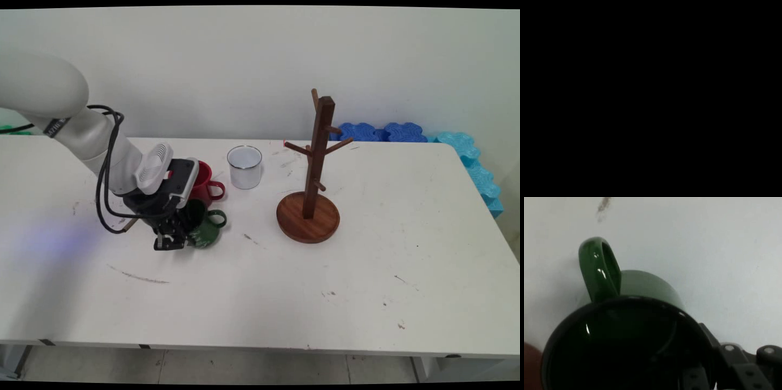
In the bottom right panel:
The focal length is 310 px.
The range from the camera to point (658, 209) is 24.3 cm.
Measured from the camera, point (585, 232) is 24.4 cm away.
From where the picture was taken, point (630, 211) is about 24.4 cm away.
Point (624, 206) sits 24.4 cm from the camera.
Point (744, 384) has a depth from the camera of 11.3 cm.
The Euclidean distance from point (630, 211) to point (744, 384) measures 17.0 cm.
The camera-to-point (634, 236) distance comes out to 24.4 cm.
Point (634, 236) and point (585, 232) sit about 3.8 cm from each other.
